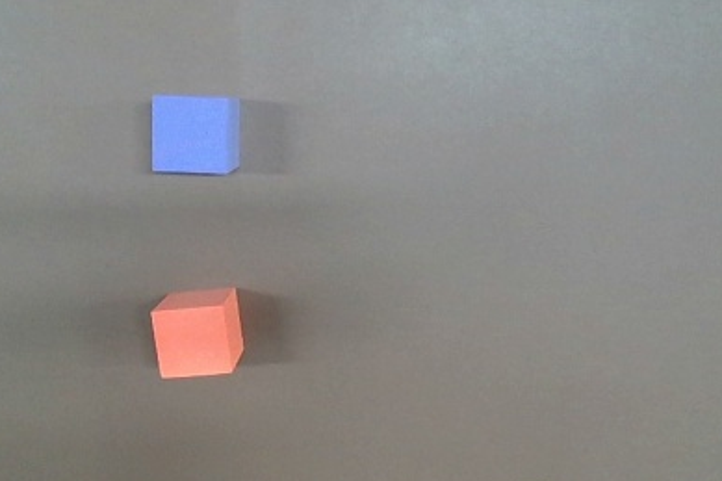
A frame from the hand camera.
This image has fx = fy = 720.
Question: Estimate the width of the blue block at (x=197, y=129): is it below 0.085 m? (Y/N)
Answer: Y

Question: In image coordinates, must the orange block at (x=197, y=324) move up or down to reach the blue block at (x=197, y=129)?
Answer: up

